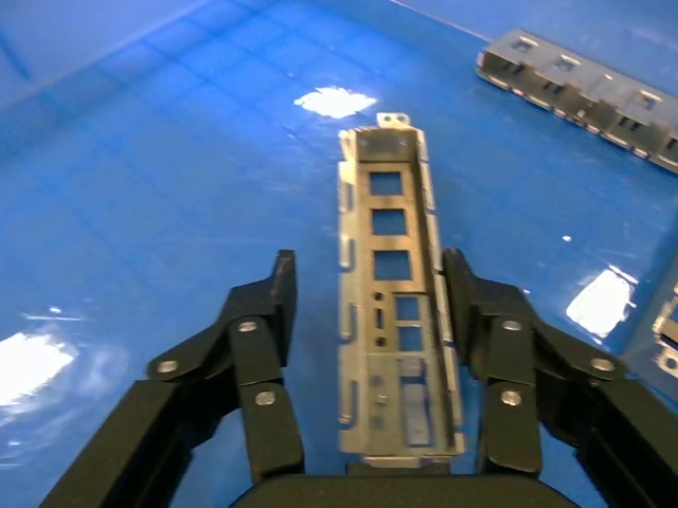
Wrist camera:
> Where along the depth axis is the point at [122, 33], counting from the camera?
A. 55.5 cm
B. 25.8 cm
B. 25.8 cm
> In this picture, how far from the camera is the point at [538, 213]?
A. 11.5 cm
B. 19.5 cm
B. 19.5 cm
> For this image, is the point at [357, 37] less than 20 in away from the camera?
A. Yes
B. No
A. Yes
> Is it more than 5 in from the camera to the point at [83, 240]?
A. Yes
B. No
A. Yes
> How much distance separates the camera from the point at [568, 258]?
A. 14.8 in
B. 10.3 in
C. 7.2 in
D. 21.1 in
C. 7.2 in
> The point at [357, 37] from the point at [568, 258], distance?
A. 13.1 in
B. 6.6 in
B. 6.6 in
